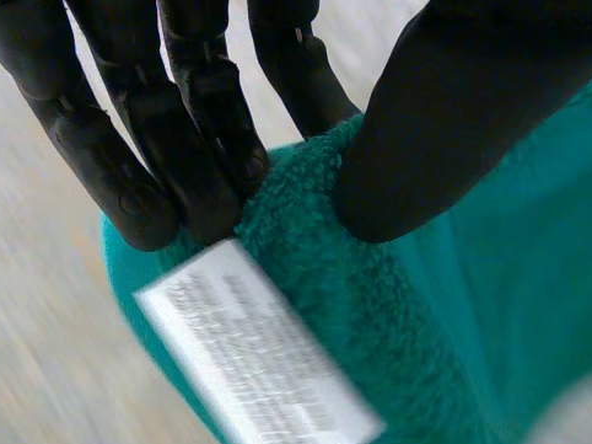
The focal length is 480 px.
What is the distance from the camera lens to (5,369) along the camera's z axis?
0.490 m

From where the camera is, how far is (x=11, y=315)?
0.501 meters

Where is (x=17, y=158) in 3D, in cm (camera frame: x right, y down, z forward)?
(-31.7, -7.3, 53.3)

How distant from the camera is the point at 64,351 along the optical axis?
0.492 m

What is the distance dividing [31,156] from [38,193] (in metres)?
0.045

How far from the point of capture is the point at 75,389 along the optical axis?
0.484 metres

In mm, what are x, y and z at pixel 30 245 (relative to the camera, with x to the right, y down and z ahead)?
(-295, 26, 514)

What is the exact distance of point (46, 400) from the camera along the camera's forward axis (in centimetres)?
48.3

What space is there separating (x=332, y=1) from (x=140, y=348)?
1.396ft

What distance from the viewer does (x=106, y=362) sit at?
0.489 m

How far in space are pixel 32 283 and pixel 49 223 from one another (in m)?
0.069

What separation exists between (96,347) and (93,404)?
0.059m

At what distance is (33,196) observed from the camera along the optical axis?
0.524 meters

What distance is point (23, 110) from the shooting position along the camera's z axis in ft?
1.778
